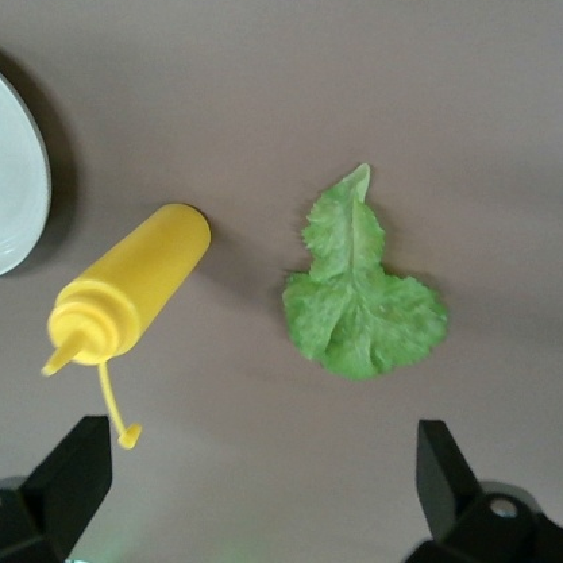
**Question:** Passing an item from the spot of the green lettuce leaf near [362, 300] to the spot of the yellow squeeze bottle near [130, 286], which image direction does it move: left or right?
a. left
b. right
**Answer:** a. left

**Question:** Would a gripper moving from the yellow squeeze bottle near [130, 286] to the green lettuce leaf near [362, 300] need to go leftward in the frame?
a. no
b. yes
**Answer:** a. no

